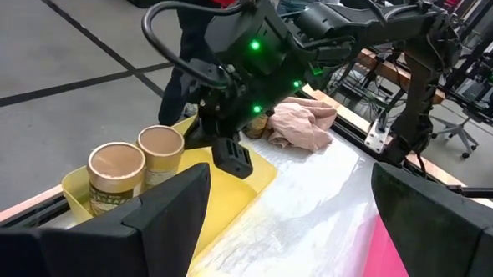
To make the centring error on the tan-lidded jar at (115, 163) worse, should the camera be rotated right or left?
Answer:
right
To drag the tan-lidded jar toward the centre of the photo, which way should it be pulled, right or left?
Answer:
right
